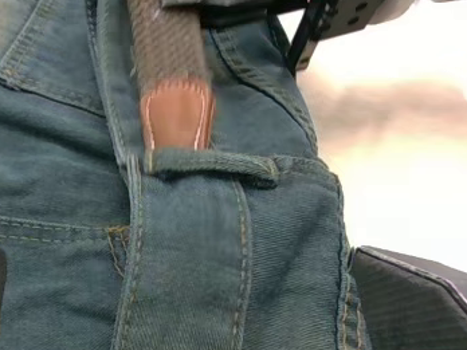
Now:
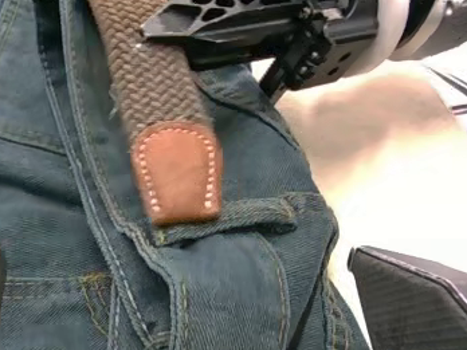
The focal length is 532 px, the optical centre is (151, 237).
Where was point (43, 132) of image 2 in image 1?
[84, 94]
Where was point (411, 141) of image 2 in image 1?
[436, 145]
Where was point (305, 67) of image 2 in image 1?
moved
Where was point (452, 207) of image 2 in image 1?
out of view
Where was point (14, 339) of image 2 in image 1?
[39, 277]
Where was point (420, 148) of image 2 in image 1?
[445, 152]
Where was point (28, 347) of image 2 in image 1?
[52, 286]
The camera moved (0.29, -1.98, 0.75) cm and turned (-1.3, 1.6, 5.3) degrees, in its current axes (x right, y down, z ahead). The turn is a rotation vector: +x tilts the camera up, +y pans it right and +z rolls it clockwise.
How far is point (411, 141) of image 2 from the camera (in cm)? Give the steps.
Same point in image 1: (436, 145)
Lens distortion: small
Corrected for the turn = (436, 145) rotated by (1.3, -1.6, -5.3) degrees = (408, 109)
Disparity in y = 109 - 141 = -32 px
Pixels from centre = 109 - 237 = -128 px
Depth = (focal length * move down - pixels from centre * move ahead) / disparity = (532 * (-1.98) - (-128) * 0.75) / (-32) = (-1053.36 - (-96)) / (-32) = -957.36 / (-32) = 29.9 cm
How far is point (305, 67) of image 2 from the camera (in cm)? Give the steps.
Same point in image 1: it moved, so can't triangulate
Depth by eye ≈ 22.8 cm
